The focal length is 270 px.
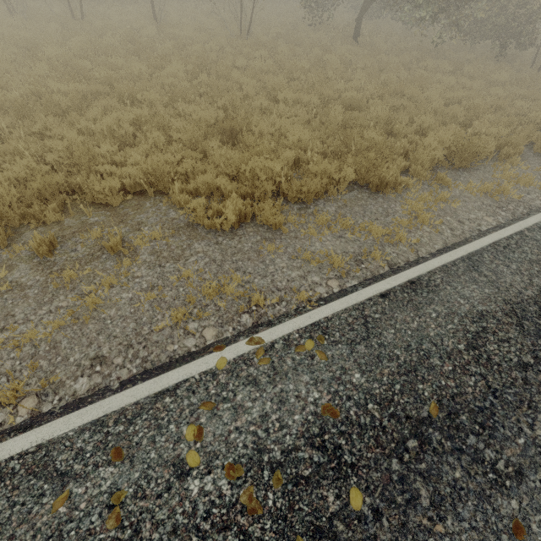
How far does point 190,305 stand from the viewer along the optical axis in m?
3.77

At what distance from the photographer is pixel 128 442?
8.45 feet

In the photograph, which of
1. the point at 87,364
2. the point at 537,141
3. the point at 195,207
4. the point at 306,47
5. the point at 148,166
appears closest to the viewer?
the point at 87,364

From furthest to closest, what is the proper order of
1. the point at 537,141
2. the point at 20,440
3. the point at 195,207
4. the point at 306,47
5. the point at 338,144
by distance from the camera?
the point at 306,47
the point at 537,141
the point at 338,144
the point at 195,207
the point at 20,440

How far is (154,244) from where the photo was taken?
4516 millimetres

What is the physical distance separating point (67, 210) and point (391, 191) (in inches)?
261

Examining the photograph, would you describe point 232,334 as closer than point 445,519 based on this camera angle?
No

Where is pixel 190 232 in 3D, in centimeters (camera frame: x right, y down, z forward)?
(-141, -66, 476)

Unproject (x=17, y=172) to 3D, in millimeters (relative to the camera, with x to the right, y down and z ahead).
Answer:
(-4676, -1803, 4996)

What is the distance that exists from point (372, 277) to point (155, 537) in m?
3.88

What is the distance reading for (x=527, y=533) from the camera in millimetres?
2281

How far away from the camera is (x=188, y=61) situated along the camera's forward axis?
10.2 m

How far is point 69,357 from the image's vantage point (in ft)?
10.6

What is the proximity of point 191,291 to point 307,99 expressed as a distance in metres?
7.75

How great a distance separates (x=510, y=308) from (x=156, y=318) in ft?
16.3

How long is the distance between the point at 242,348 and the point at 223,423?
0.83 m

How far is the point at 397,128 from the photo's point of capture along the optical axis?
295 inches

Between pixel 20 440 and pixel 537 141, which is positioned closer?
pixel 20 440

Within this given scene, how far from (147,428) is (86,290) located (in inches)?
87.4

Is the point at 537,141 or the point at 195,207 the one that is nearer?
the point at 195,207

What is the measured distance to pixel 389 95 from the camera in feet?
31.2

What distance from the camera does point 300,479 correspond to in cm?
244

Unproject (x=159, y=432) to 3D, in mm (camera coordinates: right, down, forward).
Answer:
(-1086, 1581, 2643)
